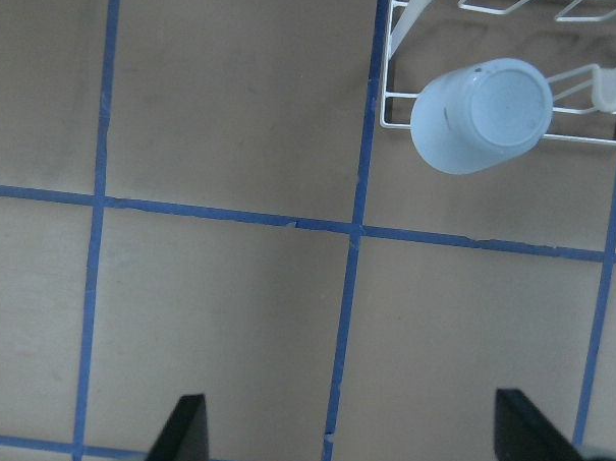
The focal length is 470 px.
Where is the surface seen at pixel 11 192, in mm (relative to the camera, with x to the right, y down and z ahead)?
(-271, -34, 433)

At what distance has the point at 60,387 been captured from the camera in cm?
45.2

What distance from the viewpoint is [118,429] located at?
456 mm

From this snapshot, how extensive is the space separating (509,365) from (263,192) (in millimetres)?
286

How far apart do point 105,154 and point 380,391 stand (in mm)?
338

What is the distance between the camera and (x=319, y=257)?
43.9 cm

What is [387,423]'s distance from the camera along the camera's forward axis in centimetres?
45.7

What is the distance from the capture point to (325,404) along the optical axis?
0.454 m

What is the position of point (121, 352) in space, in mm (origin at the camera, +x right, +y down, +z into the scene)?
(-177, 116, 449)

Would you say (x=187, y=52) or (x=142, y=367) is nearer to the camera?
(x=187, y=52)

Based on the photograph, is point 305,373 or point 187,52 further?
point 305,373

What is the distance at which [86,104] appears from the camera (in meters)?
0.425

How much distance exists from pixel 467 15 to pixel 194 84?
24.9 centimetres

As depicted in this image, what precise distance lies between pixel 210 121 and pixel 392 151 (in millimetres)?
167

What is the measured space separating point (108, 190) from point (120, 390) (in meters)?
0.190

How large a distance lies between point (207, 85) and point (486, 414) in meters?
0.406

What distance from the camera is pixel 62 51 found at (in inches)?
16.53

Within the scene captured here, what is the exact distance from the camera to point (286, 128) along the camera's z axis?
427mm

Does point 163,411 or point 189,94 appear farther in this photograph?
point 163,411

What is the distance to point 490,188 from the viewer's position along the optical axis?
432 millimetres

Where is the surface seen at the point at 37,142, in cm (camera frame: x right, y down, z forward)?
(-24.4, -7.9, 42.8)
